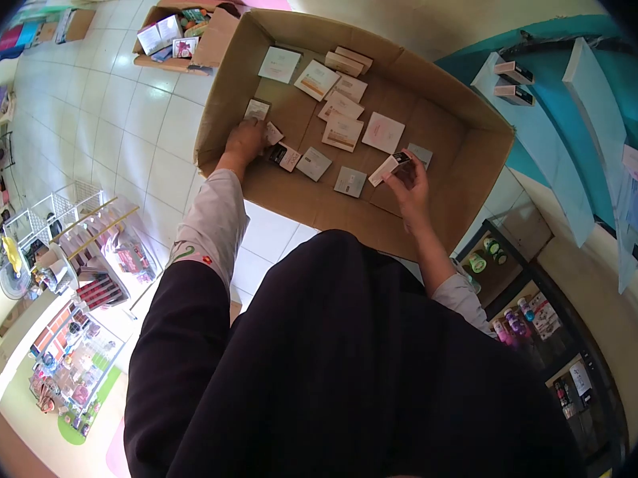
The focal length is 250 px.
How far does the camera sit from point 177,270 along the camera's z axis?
24.5cm

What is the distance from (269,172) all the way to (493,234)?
3.588 ft

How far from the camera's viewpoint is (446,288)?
1.088 feet

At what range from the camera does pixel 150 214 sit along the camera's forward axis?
1.231m

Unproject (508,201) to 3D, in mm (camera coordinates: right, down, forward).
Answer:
(1012, -209, 1012)

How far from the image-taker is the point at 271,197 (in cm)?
50.3

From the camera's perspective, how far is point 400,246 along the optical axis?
514 millimetres

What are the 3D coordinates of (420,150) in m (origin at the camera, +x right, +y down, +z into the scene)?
(0.251, -0.219, 0.541)

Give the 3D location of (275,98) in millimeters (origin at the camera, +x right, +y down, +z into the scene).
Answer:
(-103, -342, 518)

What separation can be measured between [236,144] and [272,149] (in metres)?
0.141

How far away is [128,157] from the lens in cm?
105.9

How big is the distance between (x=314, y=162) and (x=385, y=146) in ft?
0.576

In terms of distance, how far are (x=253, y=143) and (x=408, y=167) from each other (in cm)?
30.9

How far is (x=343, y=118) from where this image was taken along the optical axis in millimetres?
507

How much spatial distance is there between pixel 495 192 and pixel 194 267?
1.335 m

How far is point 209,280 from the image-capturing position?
261 mm

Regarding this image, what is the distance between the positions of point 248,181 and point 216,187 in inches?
5.94

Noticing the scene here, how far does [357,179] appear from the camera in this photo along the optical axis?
591mm
